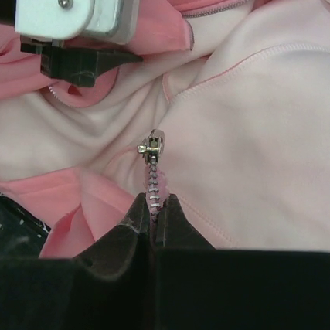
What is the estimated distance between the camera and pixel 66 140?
0.356 m

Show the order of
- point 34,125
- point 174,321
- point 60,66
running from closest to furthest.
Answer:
point 174,321, point 60,66, point 34,125

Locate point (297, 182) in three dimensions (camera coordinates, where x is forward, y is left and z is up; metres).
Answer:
(0.268, -0.107, -0.014)

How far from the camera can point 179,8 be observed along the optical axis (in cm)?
30.2

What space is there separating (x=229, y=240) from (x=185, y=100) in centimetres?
12.7

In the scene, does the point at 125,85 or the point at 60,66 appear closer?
the point at 60,66

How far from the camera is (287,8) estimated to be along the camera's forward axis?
11.15 inches

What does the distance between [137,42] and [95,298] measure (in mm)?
255

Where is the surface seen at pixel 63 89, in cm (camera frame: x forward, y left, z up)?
(31.3, 9.5, 7.0)

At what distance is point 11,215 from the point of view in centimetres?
39.8

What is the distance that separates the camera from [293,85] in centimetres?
26.6

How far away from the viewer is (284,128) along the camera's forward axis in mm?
270

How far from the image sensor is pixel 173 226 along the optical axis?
101 millimetres

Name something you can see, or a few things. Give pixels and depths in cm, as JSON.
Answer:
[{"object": "metal slider", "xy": [153, 144], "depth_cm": 13.6}]

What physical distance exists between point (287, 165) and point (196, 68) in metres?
0.125

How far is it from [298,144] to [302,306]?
0.840ft

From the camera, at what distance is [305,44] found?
0.932ft

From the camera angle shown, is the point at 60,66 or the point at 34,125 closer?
the point at 60,66
